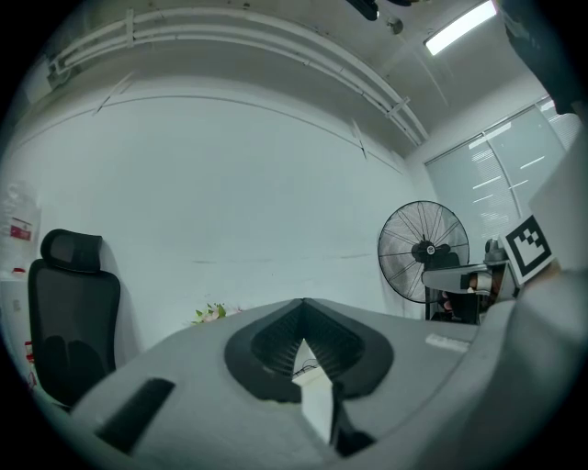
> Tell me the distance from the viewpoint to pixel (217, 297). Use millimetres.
Approx. 471 millimeters.
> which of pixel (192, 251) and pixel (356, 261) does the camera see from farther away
Pixel (356, 261).
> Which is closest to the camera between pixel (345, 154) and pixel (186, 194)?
Pixel (186, 194).
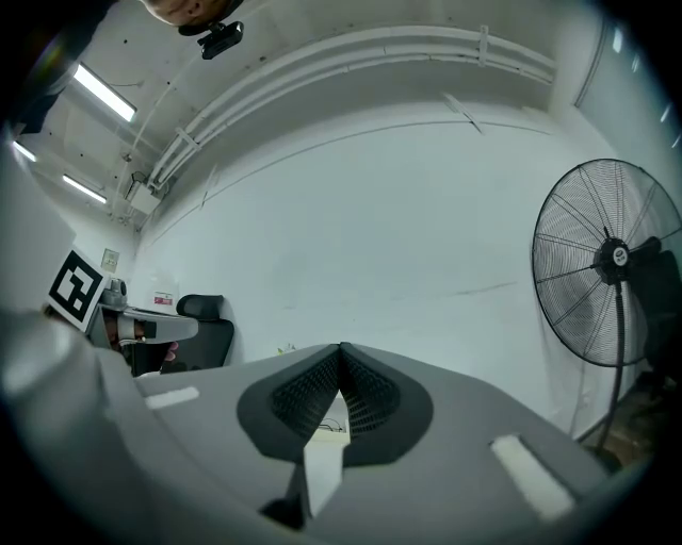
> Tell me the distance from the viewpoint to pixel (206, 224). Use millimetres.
Approx. 1173 millimeters.
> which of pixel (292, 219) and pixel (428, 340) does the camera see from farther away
Pixel (292, 219).
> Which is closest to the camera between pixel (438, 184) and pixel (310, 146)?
Pixel (438, 184).
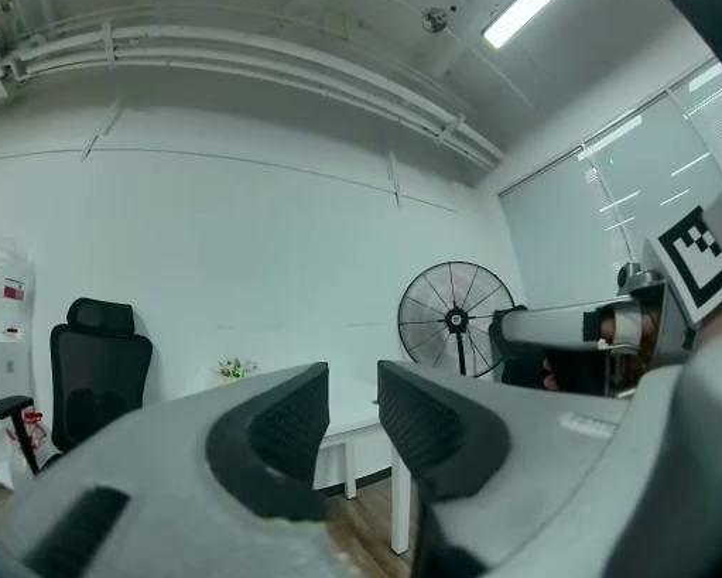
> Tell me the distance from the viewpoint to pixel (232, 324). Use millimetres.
Approx. 985 millimeters.
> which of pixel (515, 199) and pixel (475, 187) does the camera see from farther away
Pixel (475, 187).
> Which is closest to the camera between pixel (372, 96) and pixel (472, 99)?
Pixel (372, 96).
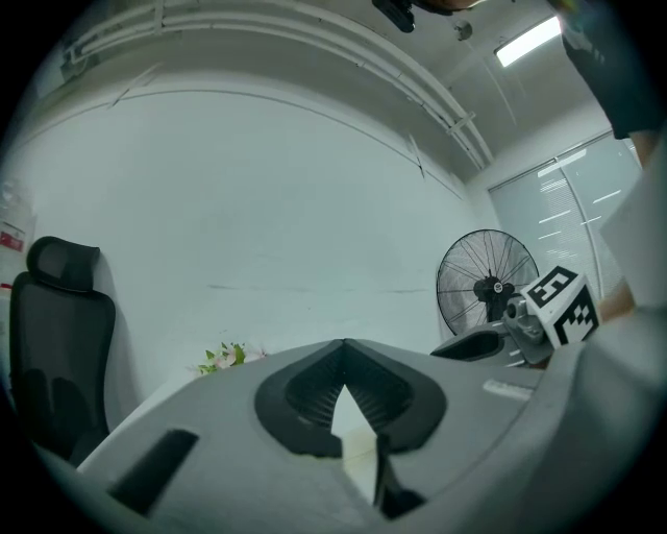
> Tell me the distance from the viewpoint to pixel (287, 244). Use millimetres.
Approx. 528 millimeters.
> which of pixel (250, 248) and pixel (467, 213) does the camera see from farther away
Pixel (467, 213).
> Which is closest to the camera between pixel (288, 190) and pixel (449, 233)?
Pixel (288, 190).
